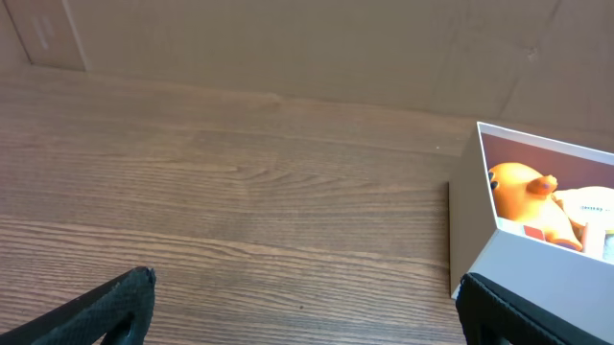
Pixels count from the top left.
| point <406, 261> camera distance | 30.9 cm |
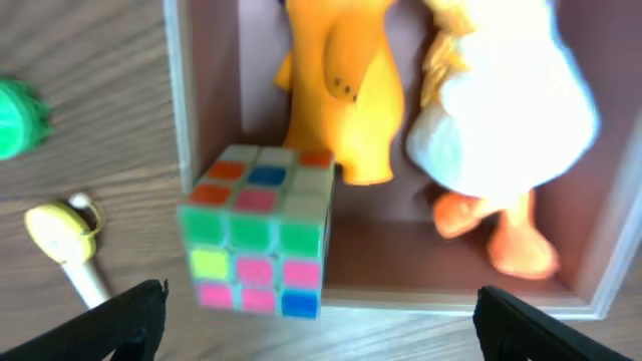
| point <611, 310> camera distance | 26.6 cm |
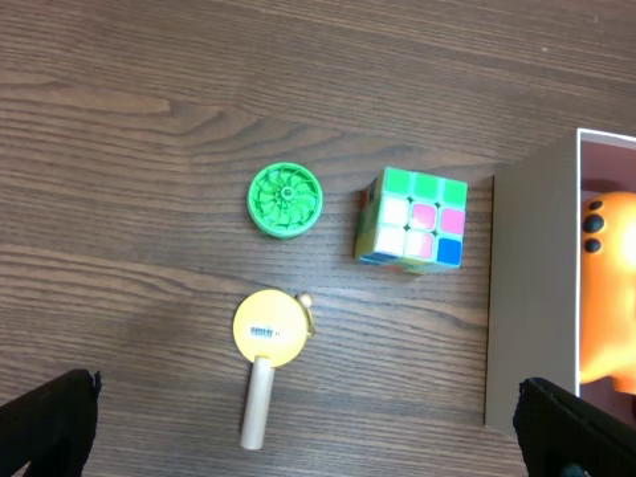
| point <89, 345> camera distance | 28.0 cm |
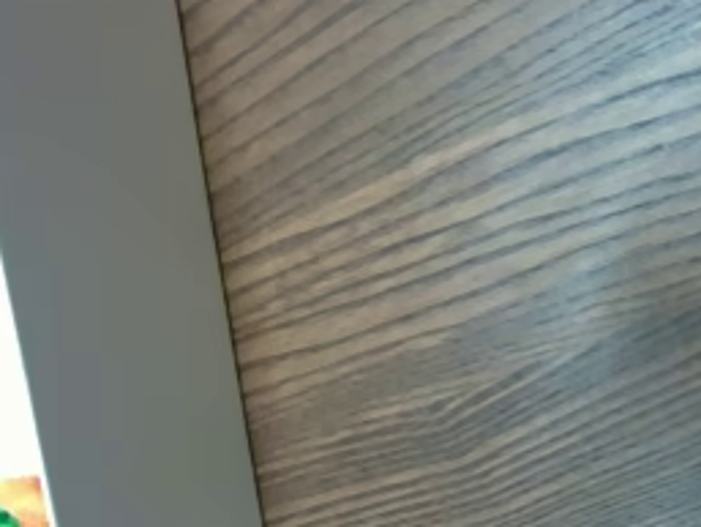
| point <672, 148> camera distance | 24.5 cm |
